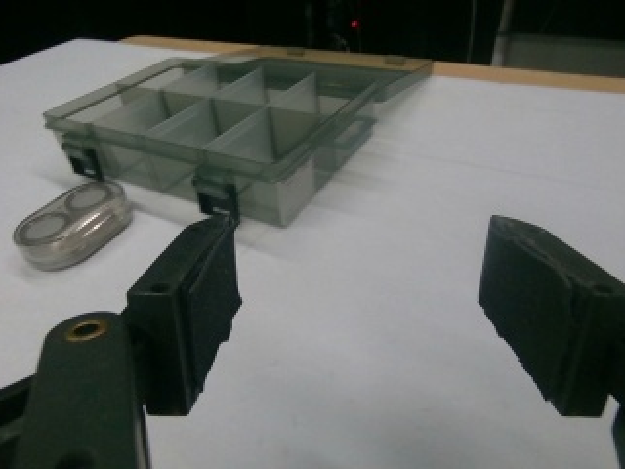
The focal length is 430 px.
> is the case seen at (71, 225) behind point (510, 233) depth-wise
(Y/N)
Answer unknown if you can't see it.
Y
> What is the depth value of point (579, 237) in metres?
0.213 metres.
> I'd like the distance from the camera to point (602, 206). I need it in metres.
Looks like 0.231 metres.
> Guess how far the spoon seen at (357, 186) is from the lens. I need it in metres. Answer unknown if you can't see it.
unknown
